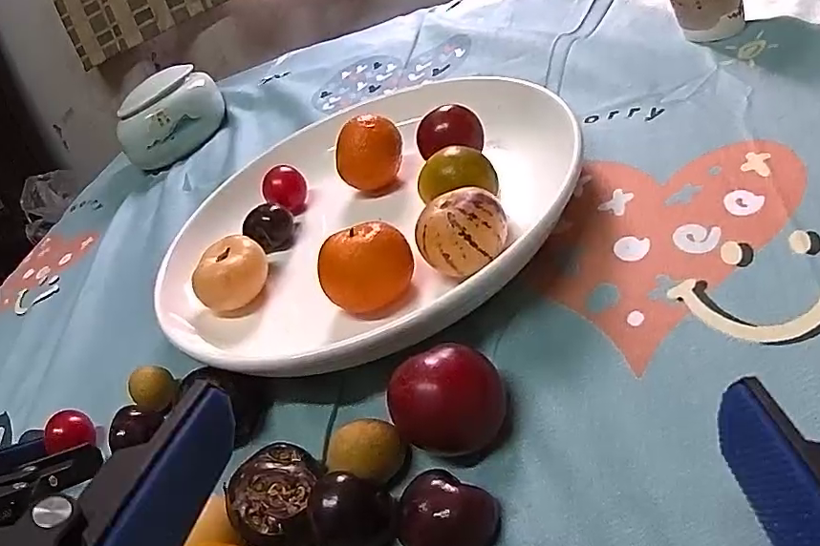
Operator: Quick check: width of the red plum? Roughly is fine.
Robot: Around 41 mm
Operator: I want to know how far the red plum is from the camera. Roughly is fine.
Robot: Around 187 mm
